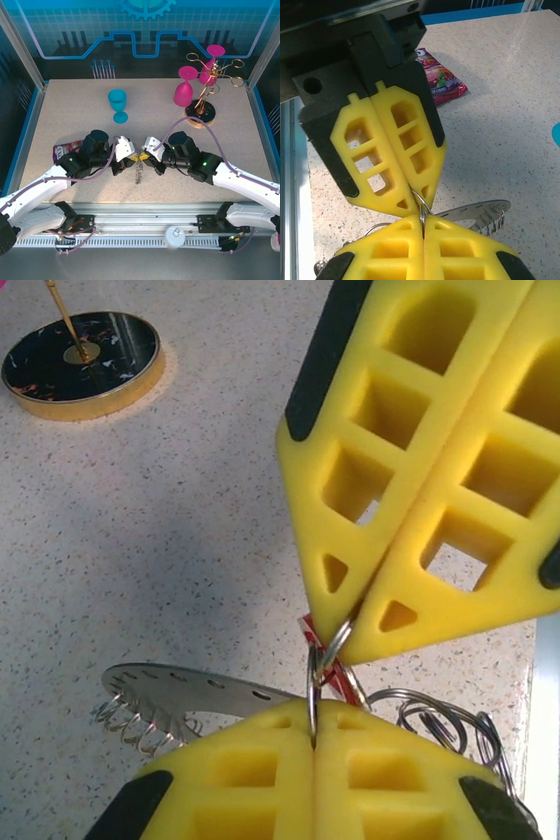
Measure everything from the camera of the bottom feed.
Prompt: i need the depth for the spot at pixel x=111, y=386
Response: 43.3 cm

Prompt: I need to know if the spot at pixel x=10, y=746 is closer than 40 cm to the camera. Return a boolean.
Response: true

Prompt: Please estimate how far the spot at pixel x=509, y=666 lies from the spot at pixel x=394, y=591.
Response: 25.4 cm

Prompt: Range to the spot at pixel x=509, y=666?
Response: 27.8 cm

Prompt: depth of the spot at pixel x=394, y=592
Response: 6.9 cm

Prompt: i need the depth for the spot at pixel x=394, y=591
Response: 6.9 cm

